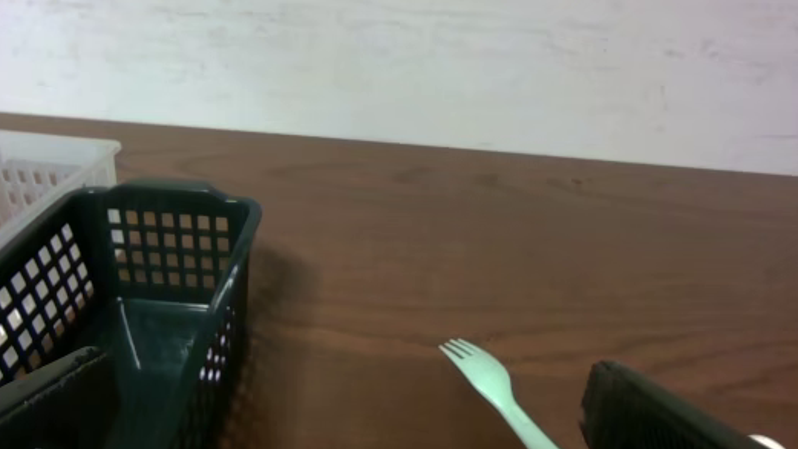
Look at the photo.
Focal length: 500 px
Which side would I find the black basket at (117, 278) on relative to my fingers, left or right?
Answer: left
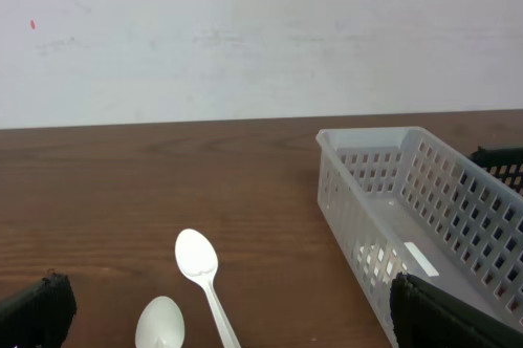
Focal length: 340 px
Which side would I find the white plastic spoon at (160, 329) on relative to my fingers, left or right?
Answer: left
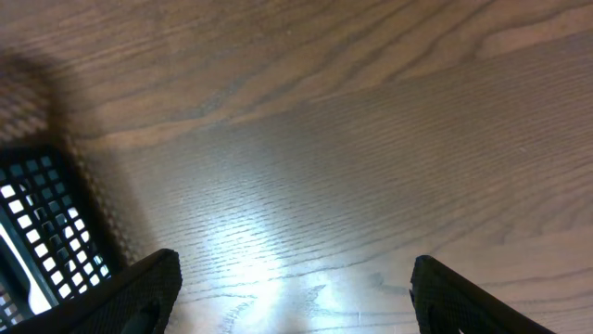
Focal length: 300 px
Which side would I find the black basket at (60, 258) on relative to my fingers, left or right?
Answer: left
